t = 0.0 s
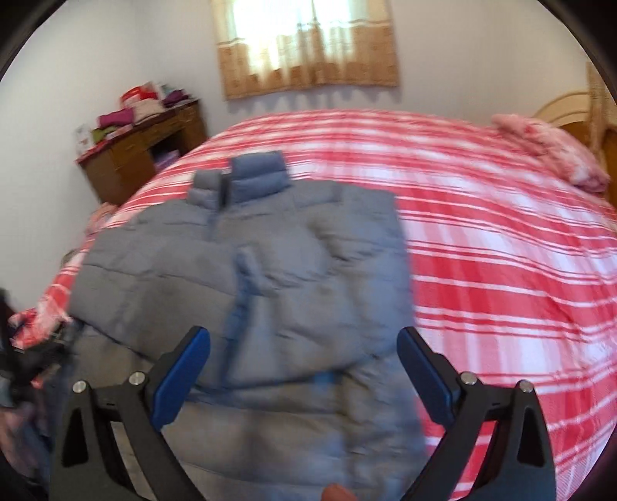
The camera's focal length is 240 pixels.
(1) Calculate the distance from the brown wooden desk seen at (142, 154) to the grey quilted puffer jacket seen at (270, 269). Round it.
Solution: 185cm.
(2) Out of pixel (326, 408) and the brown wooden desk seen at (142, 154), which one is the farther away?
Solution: The brown wooden desk seen at (142, 154).
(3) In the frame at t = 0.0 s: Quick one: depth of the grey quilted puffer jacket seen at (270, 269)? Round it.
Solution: 23cm.
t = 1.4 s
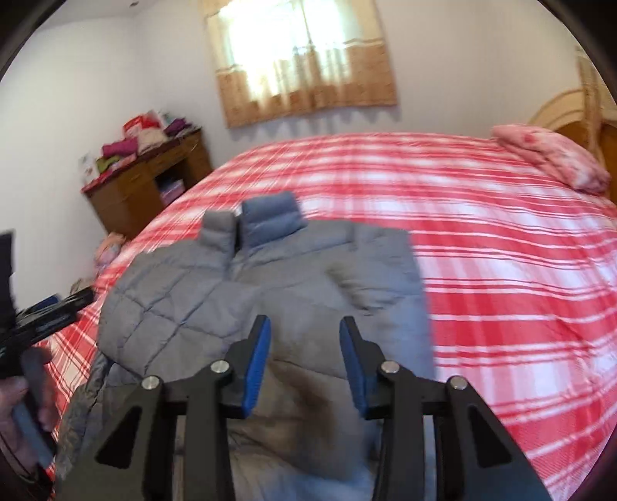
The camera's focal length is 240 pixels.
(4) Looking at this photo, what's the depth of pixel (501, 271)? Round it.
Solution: 25cm.
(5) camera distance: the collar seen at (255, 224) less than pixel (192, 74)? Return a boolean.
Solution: True
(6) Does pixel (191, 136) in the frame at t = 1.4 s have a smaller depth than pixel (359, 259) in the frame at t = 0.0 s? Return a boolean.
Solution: False
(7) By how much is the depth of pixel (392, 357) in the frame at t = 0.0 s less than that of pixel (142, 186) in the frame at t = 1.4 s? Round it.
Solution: 128cm.
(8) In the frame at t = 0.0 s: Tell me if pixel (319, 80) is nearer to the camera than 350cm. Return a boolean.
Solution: True
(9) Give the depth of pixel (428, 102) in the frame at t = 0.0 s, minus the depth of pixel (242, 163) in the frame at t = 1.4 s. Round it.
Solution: 49cm.
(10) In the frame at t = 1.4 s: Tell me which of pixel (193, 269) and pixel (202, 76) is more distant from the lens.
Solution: Pixel (202, 76).
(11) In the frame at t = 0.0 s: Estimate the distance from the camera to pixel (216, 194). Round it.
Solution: 38cm.
